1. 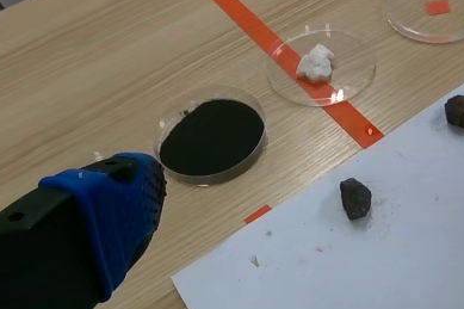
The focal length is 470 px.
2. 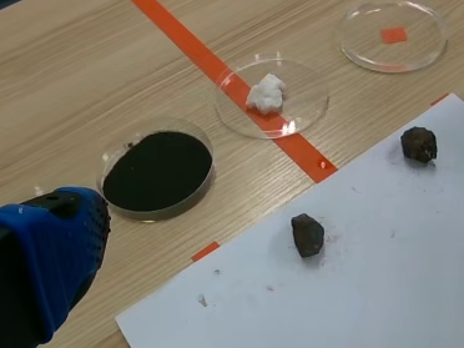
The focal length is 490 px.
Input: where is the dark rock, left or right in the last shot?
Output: right
